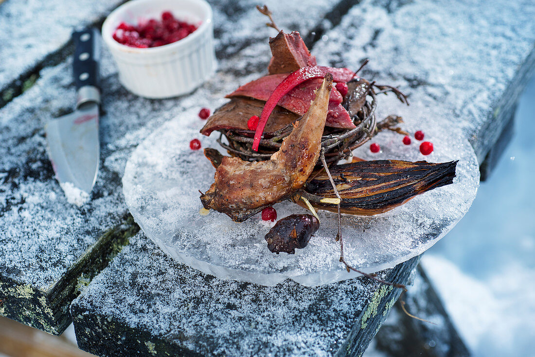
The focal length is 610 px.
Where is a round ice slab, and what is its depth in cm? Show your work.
Position in the image: (245, 243)
Opposite edges: (130, 208), (459, 217)
Apparent span = √((459 − 130)² + (217 − 208)²) = 329 px
Physical span ≈ 21.6 cm
Distance = focal length × physical span ÷ apparent span = 610 × 21.6 ÷ 329 = 40.0 cm
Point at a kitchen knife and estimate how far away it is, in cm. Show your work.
Position in the image: (79, 124)
Opposite edges: (70, 202), (91, 28)
Apparent span = √((91 − 70)² + (202 − 28)²) = 175 px
Physical span ≈ 14.1 cm
Distance = focal length × physical span ÷ apparent span = 610 × 14.1 ÷ 175 = 49.1 cm
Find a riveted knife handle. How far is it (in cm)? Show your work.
Position in the image: (86, 65)
Opposite edges: (86, 28), (86, 102)
Apparent span = 102 − 28 = 74 px
Physical span ≈ 6.5 cm
Distance = focal length × physical span ÷ apparent span = 610 × 6.5 ÷ 74 = 53.6 cm
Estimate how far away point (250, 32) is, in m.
0.63
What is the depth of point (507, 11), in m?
0.62
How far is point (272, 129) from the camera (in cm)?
39.3
